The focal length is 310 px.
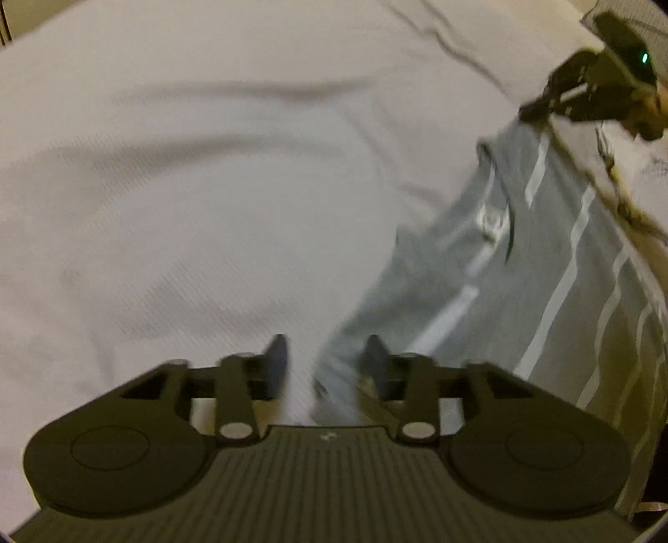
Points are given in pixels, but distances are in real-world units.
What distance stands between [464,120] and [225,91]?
247mm

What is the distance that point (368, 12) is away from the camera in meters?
0.359

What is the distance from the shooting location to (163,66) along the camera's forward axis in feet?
0.754

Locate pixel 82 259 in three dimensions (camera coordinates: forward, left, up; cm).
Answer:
(16.0, 16.9, 1.0)

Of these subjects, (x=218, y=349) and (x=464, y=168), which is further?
(x=464, y=168)

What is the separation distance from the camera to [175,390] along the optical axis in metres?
0.072

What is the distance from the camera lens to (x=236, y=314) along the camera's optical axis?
7.00 inches

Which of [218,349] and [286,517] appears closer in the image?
[286,517]

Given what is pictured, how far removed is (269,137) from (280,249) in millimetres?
100

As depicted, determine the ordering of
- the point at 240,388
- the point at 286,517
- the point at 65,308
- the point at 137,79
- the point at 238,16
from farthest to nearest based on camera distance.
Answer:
1. the point at 238,16
2. the point at 137,79
3. the point at 65,308
4. the point at 240,388
5. the point at 286,517

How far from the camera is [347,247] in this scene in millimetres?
208

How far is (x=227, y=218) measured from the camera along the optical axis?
198 millimetres

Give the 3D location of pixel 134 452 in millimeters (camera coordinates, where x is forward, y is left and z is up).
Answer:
(46, 40, -36)

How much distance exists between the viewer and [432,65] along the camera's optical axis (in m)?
0.333

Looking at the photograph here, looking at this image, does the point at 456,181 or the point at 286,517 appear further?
the point at 456,181

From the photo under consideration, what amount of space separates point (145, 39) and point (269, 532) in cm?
44.4

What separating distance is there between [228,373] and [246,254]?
0.389 feet

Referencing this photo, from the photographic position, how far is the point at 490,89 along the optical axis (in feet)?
1.123

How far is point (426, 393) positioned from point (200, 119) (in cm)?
25.0

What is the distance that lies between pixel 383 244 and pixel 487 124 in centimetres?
22.5

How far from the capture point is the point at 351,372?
175mm

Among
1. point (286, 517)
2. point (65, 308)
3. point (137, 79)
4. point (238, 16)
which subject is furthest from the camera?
point (238, 16)

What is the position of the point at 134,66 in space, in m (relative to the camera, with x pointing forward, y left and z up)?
(0.223, 0.210, 0.221)
